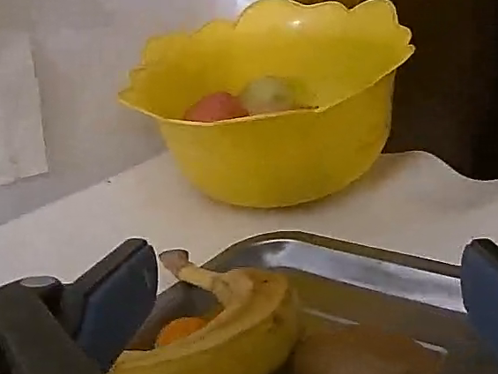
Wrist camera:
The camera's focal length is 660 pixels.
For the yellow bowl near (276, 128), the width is 0.174 m.
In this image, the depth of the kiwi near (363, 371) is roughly 0.248 m.
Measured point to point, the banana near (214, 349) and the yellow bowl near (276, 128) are 0.181 m apart.
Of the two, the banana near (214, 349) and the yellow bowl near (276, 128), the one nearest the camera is the banana.
